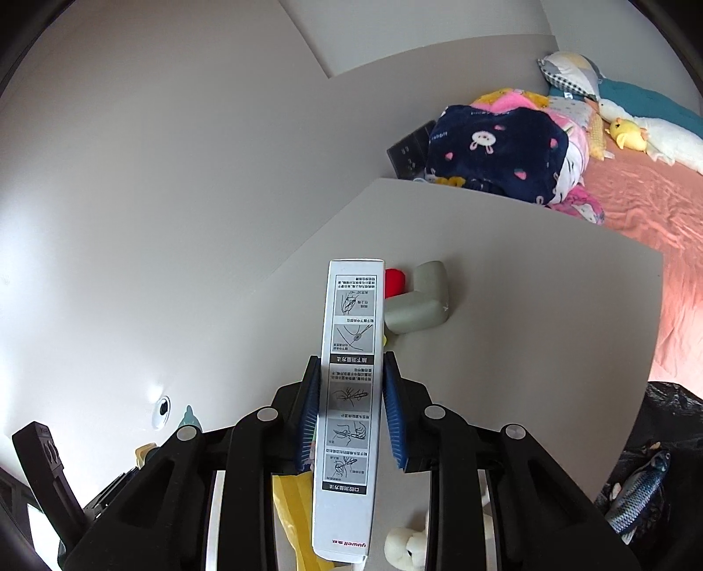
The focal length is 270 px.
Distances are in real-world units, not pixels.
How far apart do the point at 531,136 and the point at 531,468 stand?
0.48 meters

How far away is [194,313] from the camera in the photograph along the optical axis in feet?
1.20

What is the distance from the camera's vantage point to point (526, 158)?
1.095ft

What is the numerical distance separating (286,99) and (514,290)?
394 millimetres

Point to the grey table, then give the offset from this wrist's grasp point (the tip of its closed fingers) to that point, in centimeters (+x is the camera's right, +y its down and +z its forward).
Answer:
(527,316), offset (15.3, -1.8, 7.2)

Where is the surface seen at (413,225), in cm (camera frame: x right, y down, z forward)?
(8.1, -9.2, 34.4)

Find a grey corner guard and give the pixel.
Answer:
[418, 299]

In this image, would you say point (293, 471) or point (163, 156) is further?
point (163, 156)

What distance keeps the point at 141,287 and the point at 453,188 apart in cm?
48.1

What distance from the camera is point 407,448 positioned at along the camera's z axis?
0.07 m

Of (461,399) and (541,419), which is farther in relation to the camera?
(461,399)

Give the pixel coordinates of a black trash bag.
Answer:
(668, 413)

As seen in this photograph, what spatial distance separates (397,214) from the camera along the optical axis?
0.38 metres

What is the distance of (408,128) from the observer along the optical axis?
1.548 ft

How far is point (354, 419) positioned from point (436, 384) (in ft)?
0.42

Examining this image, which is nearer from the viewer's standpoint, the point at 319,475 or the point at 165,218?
the point at 319,475

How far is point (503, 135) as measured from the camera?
1.140 feet

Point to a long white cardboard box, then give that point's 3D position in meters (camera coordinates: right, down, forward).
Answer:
[349, 387], at (-0.001, 0.037, 0.105)

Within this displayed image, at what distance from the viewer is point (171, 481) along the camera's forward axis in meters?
0.04

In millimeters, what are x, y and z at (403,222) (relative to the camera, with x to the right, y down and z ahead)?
(70, -102, 360)

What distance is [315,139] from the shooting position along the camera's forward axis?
14.68 inches
